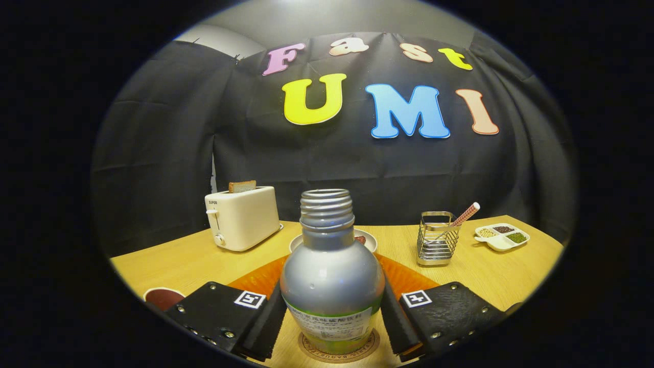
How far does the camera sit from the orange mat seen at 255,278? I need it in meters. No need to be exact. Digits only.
0.09

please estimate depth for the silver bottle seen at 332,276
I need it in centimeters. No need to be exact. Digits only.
7

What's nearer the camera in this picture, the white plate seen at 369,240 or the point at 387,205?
white plate seen at 369,240

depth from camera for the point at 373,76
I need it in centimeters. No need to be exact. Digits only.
57

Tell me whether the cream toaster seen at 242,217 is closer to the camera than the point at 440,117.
Yes.

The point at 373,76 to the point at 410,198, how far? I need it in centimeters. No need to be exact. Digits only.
64

